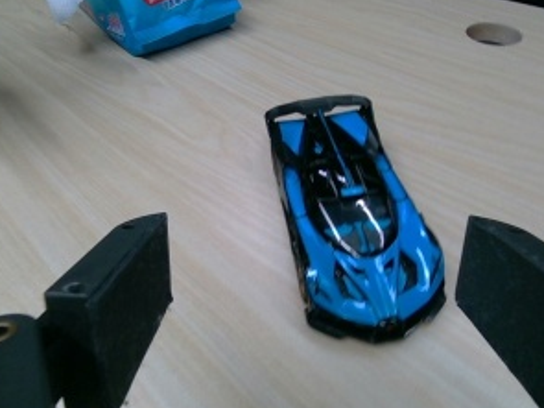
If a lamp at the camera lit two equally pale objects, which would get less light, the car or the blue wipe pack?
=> the blue wipe pack
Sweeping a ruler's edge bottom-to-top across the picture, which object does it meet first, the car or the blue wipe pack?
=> the car
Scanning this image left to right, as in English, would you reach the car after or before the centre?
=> after
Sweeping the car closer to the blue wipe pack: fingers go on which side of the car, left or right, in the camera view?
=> right
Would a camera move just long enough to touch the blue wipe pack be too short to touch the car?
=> no
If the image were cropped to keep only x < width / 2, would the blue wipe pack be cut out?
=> no
